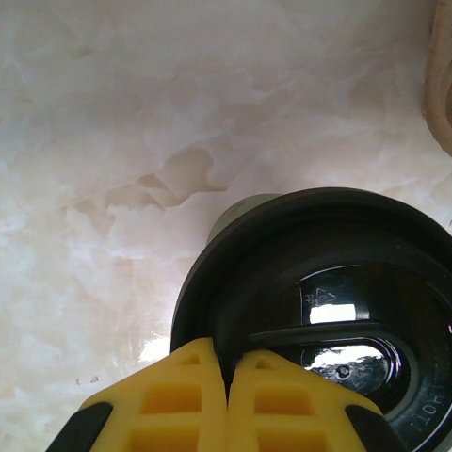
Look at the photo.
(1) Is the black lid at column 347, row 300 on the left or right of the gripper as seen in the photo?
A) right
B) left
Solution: A)
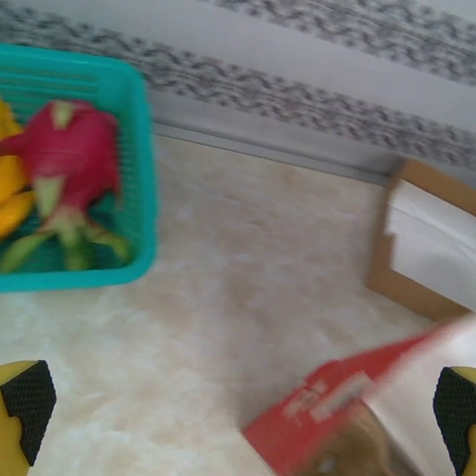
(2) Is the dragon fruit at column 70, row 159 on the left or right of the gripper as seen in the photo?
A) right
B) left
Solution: B)
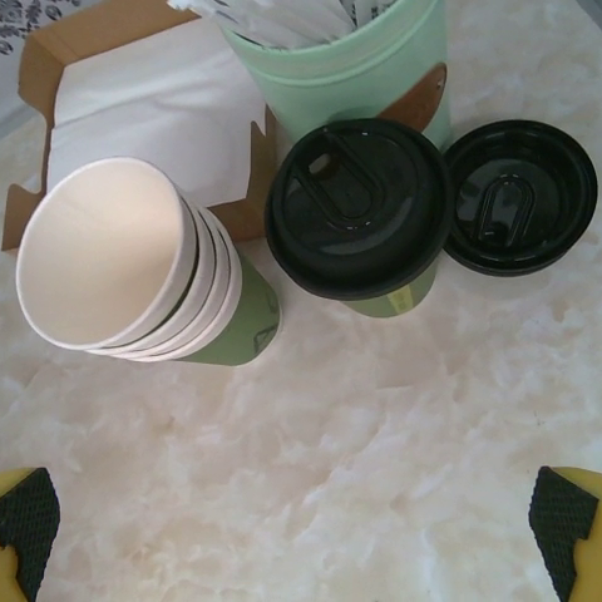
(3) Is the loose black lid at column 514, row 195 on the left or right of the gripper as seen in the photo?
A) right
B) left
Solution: A)
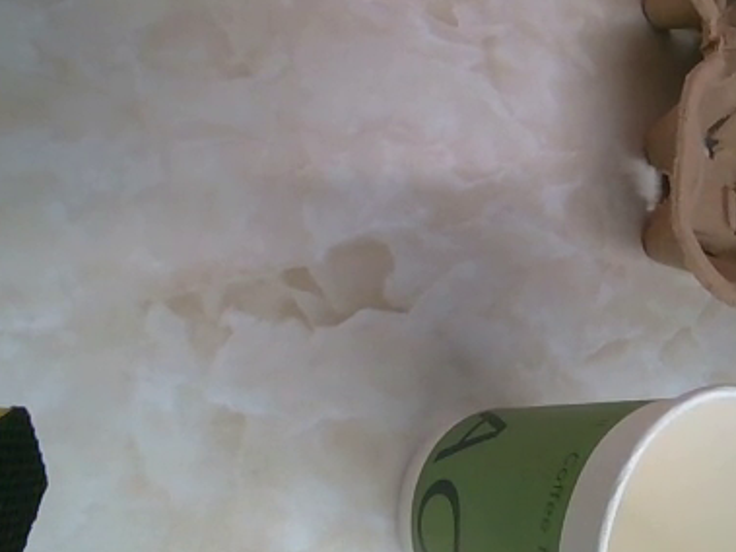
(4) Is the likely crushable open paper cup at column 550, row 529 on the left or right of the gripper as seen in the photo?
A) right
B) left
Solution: A)
